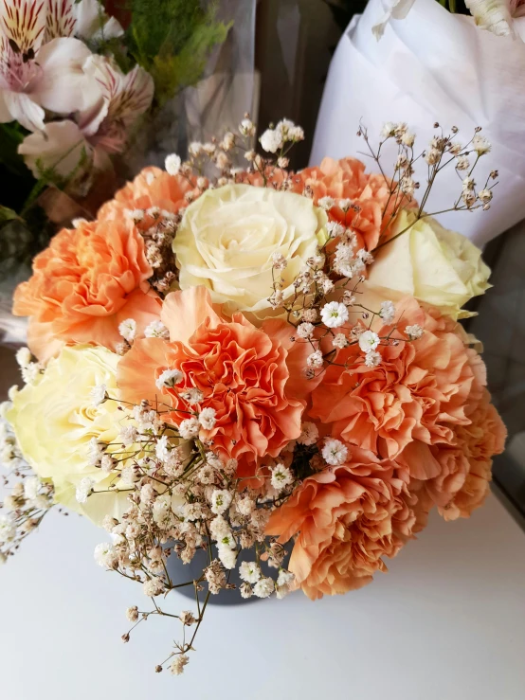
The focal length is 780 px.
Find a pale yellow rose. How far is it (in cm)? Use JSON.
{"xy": [71, 425], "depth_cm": 29.6}
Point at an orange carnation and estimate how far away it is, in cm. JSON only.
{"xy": [224, 376], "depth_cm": 26.9}
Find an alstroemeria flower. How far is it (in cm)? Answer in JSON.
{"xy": [92, 122], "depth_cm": 38.4}
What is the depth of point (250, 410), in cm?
26.5
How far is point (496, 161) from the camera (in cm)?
37.5
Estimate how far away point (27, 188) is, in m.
0.399
